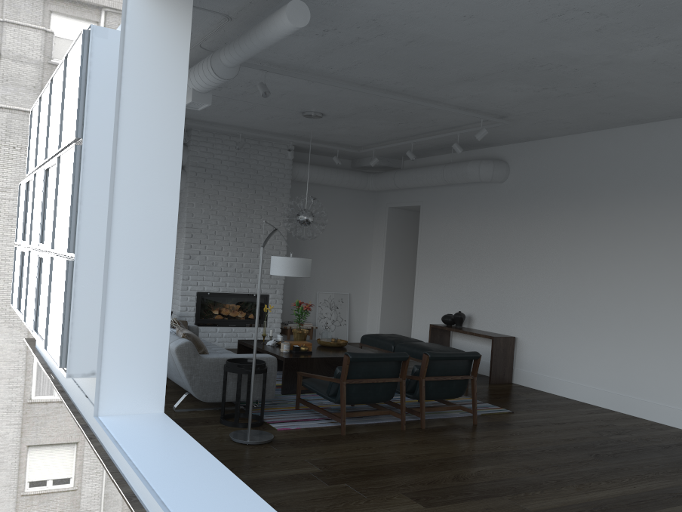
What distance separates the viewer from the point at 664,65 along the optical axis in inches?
212

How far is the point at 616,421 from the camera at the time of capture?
6.99 metres

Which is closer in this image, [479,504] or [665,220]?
[479,504]

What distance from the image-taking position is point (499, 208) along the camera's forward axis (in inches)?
367

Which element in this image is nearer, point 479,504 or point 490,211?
point 479,504

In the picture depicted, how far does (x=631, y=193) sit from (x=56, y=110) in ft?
37.7

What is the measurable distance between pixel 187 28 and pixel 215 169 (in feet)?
21.1

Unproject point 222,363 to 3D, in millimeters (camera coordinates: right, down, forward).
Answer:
(-1060, 959, 5964)

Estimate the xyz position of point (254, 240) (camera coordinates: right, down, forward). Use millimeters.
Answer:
(-1331, -238, 10310)

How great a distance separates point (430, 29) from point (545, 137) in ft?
13.5

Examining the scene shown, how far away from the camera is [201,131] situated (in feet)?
32.3

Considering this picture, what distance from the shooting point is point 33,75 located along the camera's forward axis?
14.5 metres

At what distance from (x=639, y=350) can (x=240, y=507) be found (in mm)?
6127

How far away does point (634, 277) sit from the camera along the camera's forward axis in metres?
7.41

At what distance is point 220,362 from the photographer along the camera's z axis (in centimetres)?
596

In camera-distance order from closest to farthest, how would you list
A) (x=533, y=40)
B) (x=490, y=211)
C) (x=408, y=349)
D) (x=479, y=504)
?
(x=479, y=504) → (x=533, y=40) → (x=408, y=349) → (x=490, y=211)

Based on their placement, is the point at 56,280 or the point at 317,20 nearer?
the point at 317,20

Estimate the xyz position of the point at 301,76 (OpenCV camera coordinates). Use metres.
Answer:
(-0.37, -1.67, 6.26)

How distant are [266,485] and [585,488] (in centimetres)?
225

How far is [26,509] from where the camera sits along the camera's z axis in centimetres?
1471

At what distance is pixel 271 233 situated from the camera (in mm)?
5643

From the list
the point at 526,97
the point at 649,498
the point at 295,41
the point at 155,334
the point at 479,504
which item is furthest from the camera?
the point at 526,97

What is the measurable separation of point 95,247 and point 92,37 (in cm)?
140
